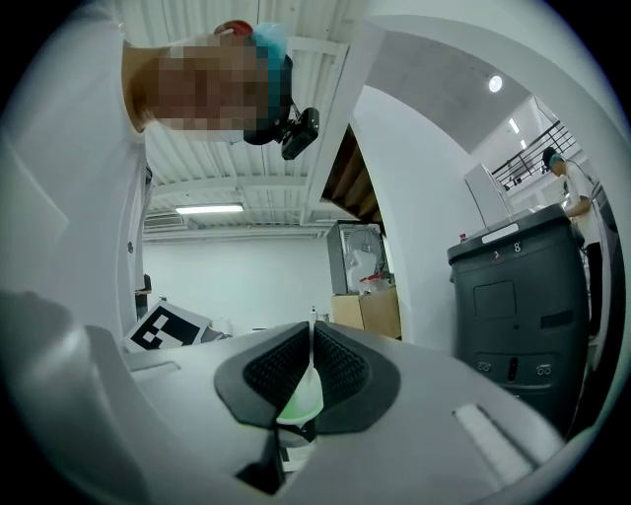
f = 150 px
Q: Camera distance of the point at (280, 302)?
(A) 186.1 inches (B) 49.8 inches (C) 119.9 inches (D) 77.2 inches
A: C
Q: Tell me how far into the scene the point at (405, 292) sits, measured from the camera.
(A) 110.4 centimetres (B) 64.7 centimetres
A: B
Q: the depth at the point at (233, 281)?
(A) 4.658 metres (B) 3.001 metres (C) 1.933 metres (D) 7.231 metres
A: B
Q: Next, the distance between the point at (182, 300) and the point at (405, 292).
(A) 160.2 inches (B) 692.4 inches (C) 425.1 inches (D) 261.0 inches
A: A
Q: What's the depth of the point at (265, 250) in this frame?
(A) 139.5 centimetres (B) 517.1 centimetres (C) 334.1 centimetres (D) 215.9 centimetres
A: C
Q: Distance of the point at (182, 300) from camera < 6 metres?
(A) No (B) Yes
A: B
